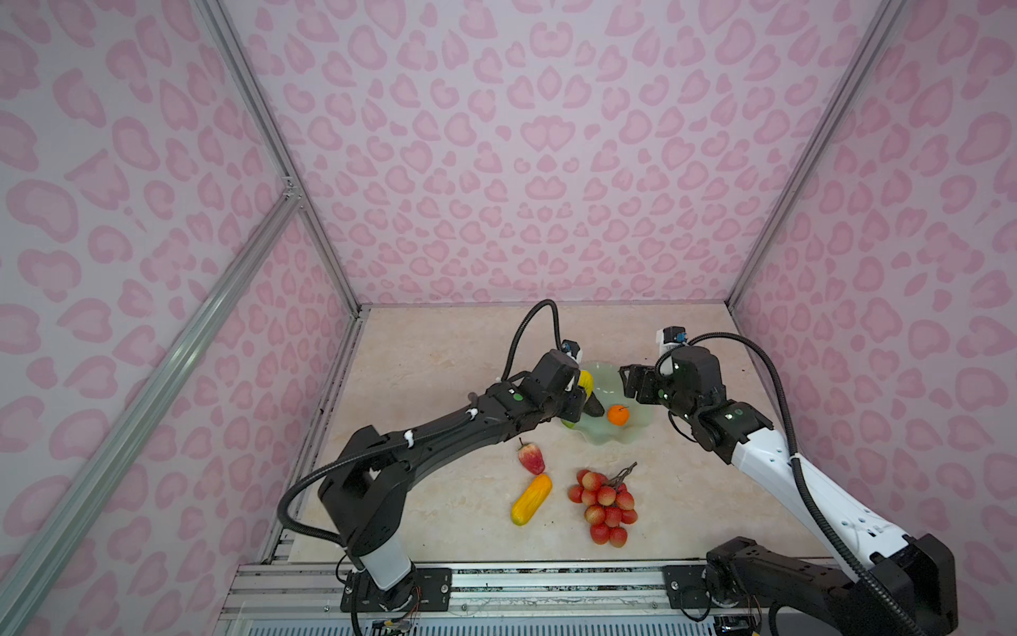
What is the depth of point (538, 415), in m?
0.622
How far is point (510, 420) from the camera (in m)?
0.580
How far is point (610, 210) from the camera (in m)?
1.038
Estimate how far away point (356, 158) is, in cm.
92.0
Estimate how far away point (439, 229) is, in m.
1.071
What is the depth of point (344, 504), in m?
0.464
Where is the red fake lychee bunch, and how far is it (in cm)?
(609, 506), 79.5 cm
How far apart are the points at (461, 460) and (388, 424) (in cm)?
20.7
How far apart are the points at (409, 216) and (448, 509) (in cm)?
72.5
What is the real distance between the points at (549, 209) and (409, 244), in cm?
39.9
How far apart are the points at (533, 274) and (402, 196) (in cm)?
41.9
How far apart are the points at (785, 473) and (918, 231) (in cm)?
54.9
